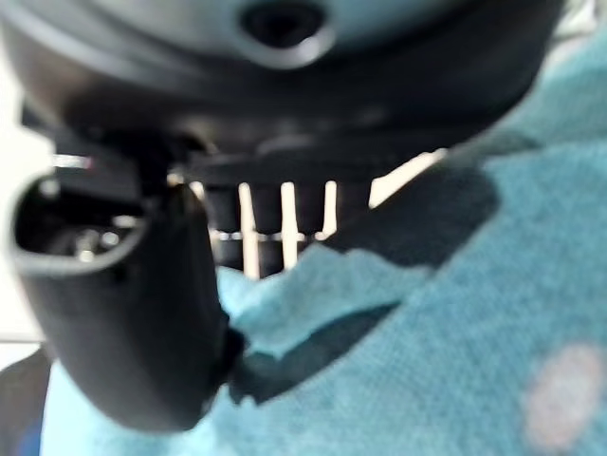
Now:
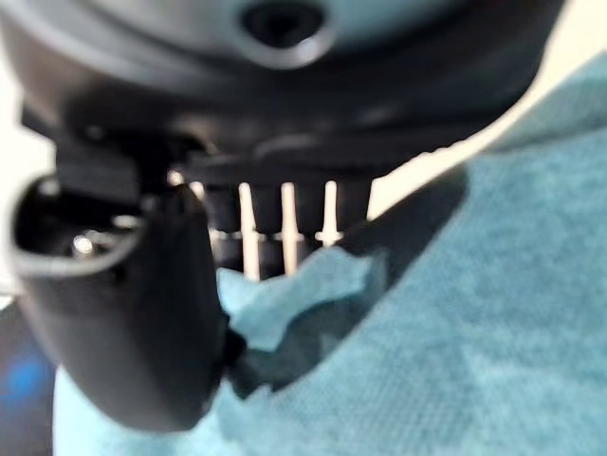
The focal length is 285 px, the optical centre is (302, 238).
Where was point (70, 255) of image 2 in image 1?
on the gripper
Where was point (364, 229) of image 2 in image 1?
on the gripper
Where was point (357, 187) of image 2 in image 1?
on the gripper
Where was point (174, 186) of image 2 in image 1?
on the gripper
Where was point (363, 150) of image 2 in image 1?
on the gripper
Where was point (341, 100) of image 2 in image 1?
on the gripper
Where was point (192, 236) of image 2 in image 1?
on the gripper
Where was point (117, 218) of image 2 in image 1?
on the gripper
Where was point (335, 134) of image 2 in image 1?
on the gripper
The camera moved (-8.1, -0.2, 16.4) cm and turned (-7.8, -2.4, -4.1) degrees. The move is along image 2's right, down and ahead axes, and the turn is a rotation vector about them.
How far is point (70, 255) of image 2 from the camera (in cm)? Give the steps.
Same point in image 1: it moves with the camera, so can't triangulate
Estimated depth ≈ 6.2 cm
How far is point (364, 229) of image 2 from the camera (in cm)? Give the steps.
Same point in image 1: it moves with the camera, so can't triangulate
Estimated depth ≈ 8.9 cm
